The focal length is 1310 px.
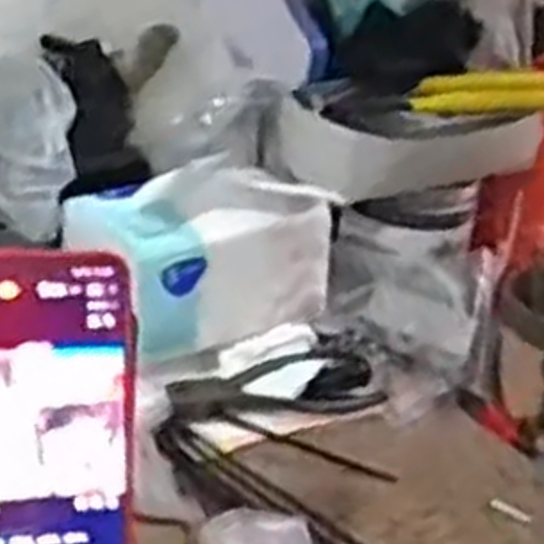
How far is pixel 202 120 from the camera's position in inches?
33.65

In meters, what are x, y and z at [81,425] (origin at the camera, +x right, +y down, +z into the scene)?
(-0.077, 0.062, 0.534)

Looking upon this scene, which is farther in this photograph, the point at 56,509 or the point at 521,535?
the point at 521,535

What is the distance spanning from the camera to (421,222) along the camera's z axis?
93.4 cm

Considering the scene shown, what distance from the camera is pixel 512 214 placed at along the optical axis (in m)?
1.017

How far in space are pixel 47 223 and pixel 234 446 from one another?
175 mm

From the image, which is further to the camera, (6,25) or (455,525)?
(6,25)

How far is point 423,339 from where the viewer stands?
2.833ft

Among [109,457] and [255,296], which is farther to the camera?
[255,296]

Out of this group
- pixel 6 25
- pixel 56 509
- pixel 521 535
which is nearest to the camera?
pixel 56 509

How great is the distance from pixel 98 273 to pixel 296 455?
0.297m

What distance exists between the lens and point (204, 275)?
0.780 meters

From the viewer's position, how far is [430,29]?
36.96 inches

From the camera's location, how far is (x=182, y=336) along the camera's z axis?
78.5 cm

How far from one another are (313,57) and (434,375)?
23.9 cm

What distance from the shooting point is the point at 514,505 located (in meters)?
0.767

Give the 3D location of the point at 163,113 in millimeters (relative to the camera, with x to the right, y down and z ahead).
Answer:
(-70, -103, 848)

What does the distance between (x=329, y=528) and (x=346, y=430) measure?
0.400 ft

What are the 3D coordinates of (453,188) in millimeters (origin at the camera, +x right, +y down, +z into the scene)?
(134, -62, 961)

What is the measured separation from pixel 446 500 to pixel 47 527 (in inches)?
12.08

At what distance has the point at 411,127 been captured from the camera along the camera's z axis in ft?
3.050

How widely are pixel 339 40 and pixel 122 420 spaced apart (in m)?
0.534

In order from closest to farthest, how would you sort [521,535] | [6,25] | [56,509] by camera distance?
[56,509] < [521,535] < [6,25]
